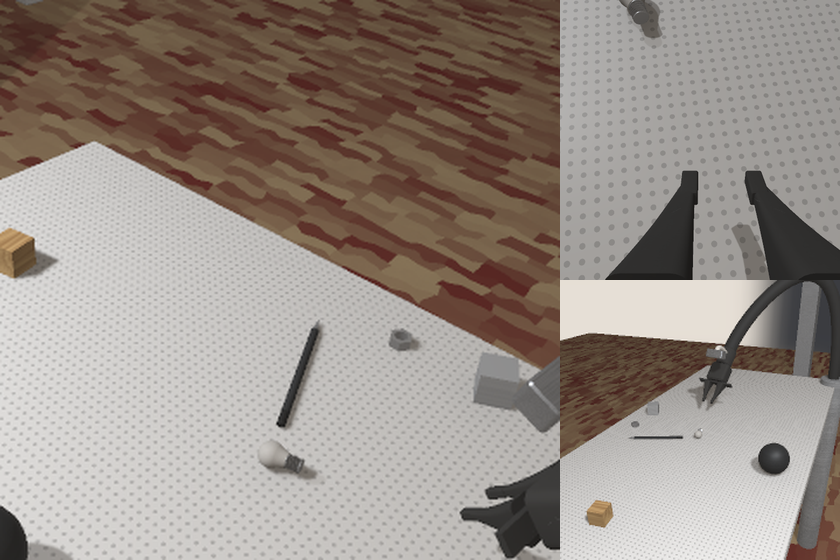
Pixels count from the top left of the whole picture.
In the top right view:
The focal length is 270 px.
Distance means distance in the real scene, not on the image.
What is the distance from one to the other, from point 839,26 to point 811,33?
0.078 ft

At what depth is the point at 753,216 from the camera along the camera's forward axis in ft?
0.525

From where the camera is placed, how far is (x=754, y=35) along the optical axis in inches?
8.06

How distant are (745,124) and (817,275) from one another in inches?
4.85

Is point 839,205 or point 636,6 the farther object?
point 636,6

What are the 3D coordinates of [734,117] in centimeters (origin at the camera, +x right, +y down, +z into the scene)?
(2.3, -1.5, 18.1)

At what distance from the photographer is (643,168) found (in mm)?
169

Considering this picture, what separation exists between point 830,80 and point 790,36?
0.147 ft

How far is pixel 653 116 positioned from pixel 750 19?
0.108 meters

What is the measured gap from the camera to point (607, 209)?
160 millimetres

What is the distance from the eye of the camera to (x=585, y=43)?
0.656ft

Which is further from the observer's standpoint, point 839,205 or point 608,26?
point 608,26

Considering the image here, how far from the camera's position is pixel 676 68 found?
0.637ft

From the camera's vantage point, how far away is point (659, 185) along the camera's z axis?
16.5 cm

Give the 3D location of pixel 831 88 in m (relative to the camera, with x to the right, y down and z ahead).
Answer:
(0.091, -0.035, 0.190)

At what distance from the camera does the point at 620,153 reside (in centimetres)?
17.2
